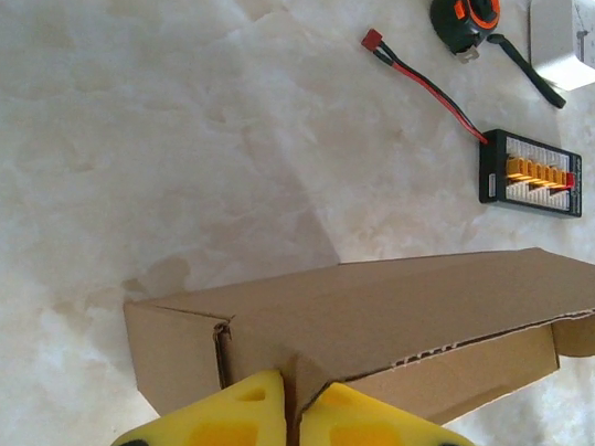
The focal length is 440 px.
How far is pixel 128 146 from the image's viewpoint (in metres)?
0.25

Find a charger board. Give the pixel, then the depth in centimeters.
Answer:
(529, 172), 40.5 centimeters

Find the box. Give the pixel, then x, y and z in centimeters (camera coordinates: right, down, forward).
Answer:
(385, 301), at (2.5, 2.2, 12.1)

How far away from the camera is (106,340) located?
0.23 meters

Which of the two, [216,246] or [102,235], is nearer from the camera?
[102,235]

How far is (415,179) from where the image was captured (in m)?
0.36

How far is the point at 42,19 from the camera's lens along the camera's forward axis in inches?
9.09

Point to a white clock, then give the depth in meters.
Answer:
(571,20), 0.429 meters

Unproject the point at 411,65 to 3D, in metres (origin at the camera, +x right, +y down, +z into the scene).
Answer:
(0.095, -0.132, 0.369)

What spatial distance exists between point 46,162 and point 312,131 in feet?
0.56

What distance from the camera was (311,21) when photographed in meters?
0.32

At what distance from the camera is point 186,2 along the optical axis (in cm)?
27.3

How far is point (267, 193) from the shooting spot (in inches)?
11.51

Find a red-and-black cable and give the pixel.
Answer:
(424, 81)

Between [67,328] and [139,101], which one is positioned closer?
[67,328]

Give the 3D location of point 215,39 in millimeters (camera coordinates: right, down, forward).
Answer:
(-52, -118, 281)

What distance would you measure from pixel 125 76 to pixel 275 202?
4.67 inches

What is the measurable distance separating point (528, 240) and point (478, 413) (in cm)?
17.7

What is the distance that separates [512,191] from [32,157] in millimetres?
380

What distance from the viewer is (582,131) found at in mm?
504

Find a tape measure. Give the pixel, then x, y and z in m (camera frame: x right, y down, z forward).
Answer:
[465,3], at (0.136, -0.177, 0.358)
